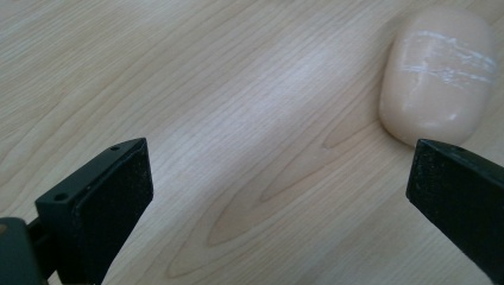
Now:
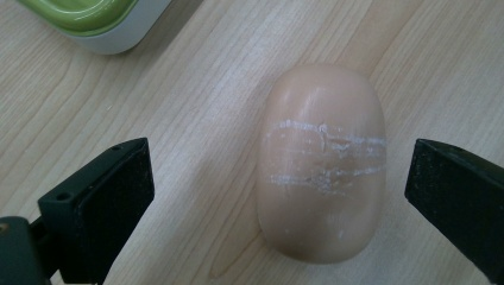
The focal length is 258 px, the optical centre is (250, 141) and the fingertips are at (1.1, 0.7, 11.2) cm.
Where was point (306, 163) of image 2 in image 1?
[436, 61]
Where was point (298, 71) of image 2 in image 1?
[433, 7]
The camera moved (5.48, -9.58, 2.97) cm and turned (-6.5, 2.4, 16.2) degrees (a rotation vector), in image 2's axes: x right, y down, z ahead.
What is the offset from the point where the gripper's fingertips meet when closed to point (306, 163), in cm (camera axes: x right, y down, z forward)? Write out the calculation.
In image 1: (436, 61)
Lens distortion: small
With the camera's turn undone = (436, 61) rotated by (6.5, -2.4, -16.2) degrees = (395, -19)
Shift in y = -19 - 163 = -182 px
Pixels from centre = -19 - 141 = -160 px
Depth = (focal length * move down - pixels from centre * move ahead) / shift = (258 * (-9.58) - (-160) * 2.97) / (-182) = (-2471.64 - (-475.2)) / (-182) = -1996.44 / (-182) = 11.0 cm
Right of the camera = (x - centre x) * depth / focal length = (306 - 250) * 11.0 / 258 = 2.4 cm
Down from the camera = (y - centre y) * depth / focal length = (163 - 141) * 11.0 / 258 = 0.9 cm
From the fingertips = (right, down, depth) - fingertips = (2.4, 0.9, 11.0) - (1.1, 0.7, 11.2) = (1.3, 0.2, -0.2) cm
Is that point where the fingertips would close? yes
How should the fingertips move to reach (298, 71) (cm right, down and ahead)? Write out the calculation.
In image 1: (433, 7)
Lens distortion: small
With the camera's turn undone = (433, 7) rotated by (6.5, -2.4, -16.2) degrees = (380, -76)
Shift in y = -76 - 71 = -147 px
Pixels from centre = -76 - 141 = -217 px
Depth = (focal length * move down - pixels from centre * move ahead) / shift = (258 * (-9.58) - (-217) * 2.97) / (-147) = (-2471.64 - (-644.49)) / (-147) = -1827.15 / (-147) = 12.4 cm
Right of the camera = (x - centre x) * depth / focal length = (298 - 250) * 12.4 / 258 = 2.3 cm
Down from the camera = (y - centre y) * depth / focal length = (71 - 141) * 12.4 / 258 = -3.4 cm
From the fingertips = (right, down, depth) - fingertips = (2.3, -3.4, 12.4) - (1.1, 0.7, 11.2) = (1.2, -4.1, 1.2) cm
Is that point where the fingertips would close? no
